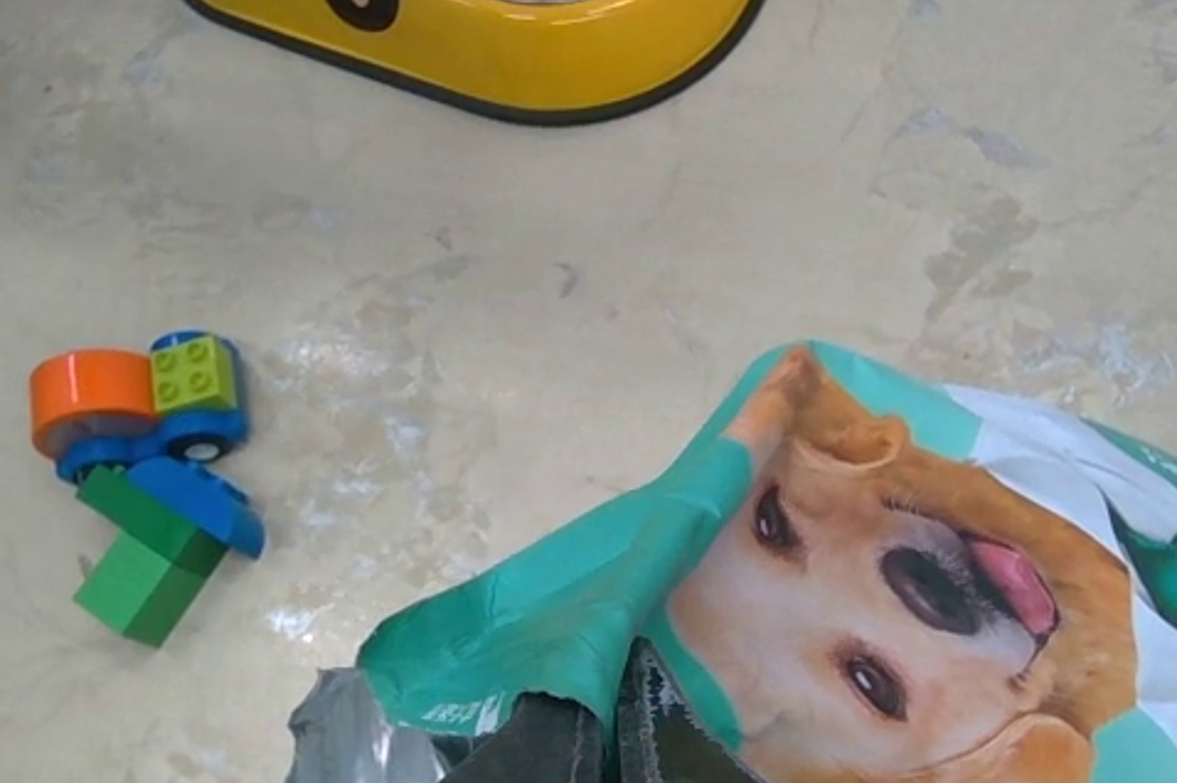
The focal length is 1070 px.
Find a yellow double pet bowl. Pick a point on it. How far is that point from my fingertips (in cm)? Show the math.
Where the fingertips would meet: at (607, 719), depth ≈ 14.8 cm
Yellow double pet bowl: at (518, 40), depth ≈ 53.0 cm
Forward = object depth - fingertip depth = 53.0 - 14.8 = 38.2 cm
Right of the fingertips ≈ -4.9 cm
Down from the fingertips ≈ -27.0 cm
Distance = √(forward² + right² + down²) = √(38.2² + (-4.9)² + (-27.0)²) = 47.0 cm
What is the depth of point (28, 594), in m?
0.515
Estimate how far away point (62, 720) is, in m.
0.494
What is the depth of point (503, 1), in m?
0.527
